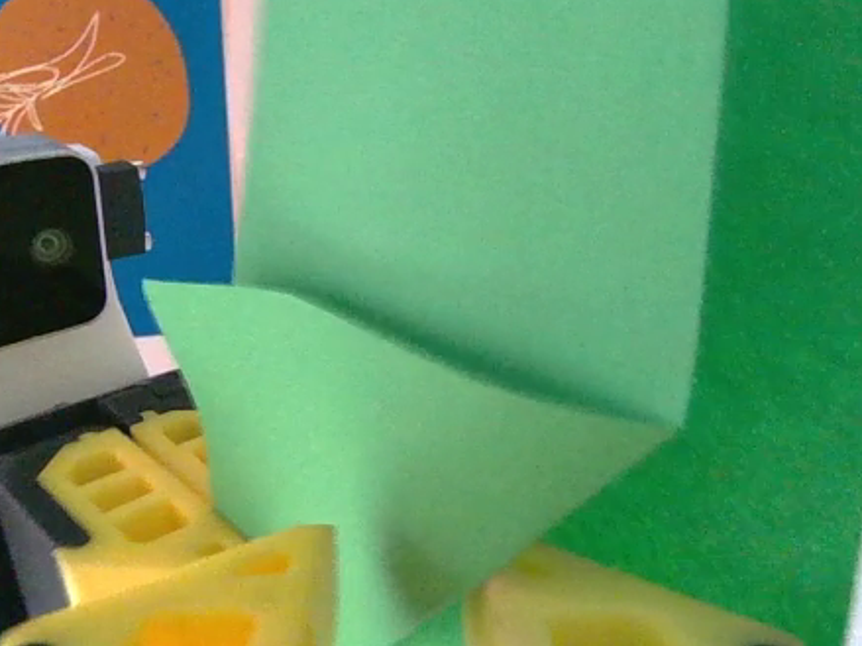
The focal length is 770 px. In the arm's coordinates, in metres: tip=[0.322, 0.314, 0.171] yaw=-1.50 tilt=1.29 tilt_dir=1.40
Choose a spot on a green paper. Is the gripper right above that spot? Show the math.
Green paper: pixel (440, 470)
Where the gripper would land: (402, 560)
Error right in the picture ≈ 0.007 m
Error up in the picture ≈ 0.015 m
Picture right, in the arm's axes = (cos(yaw), sin(yaw)) = (cos(-1.50), sin(-1.50)) = (0.071, -0.997)
Picture up, in the arm's axes = (-sin(yaw), cos(yaw)) = (0.997, 0.071)
Move = error right × picture right + error up × picture up = 0.007 × (0.071, -0.997) + 0.015 × (0.997, 0.071) = (0.015, -0.006) m
Goal = tip + move = (0.322, 0.314) + (0.015, -0.006) = (0.337, 0.308) m
Length of the move = √(0.015² + (-0.006)²) = 0.016 m
Lined up (within 0.02 m)? 0.016 < 0.02, so yes
